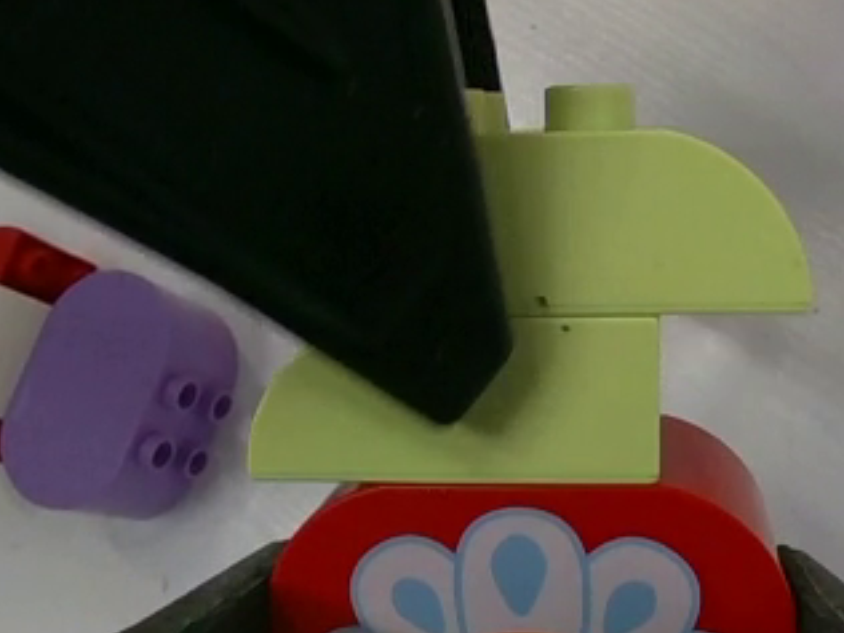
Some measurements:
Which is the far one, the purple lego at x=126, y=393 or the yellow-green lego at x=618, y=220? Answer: purple lego
